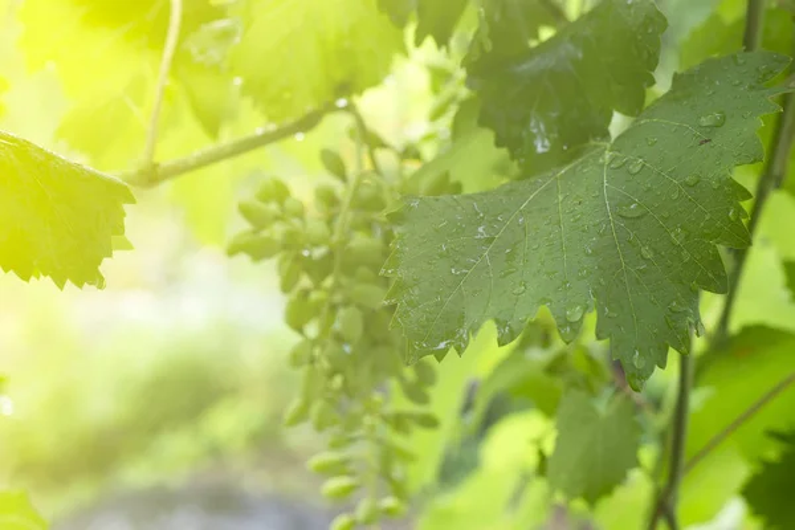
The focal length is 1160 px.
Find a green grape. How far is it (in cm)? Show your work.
Pixel: (255, 245)
Endpoints: (229, 244), (280, 247)
Size in pixels = √((280 - 229)² + (247 - 244)²) = 51 px
True size ≈ 1.8 cm
Distance from the camera = focal length · true size / size in pixels = 1160 · 1.8 / 51 = 40.9 cm
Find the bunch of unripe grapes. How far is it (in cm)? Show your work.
Pixel: (342, 333)
Endpoints: (323, 153), (379, 518)
Size in pixels = √((379 - 323)² + (518 - 153)²) = 369 px
True size ≈ 13.3 cm
Distance from the camera = focal length · true size / size in pixels = 1160 · 13.3 / 369 = 41.8 cm
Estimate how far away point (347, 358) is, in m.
0.406
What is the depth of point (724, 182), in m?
0.337
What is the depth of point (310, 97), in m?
0.426
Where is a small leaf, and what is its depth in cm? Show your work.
Pixel: (592, 447)
Endpoints: (573, 498), (612, 399)
Size in pixels = √((612 - 573)² + (498 - 399)²) = 106 px
True size ≈ 4.3 cm
Distance from the camera = focal length · true size / size in pixels = 1160 · 4.3 / 106 = 47.1 cm
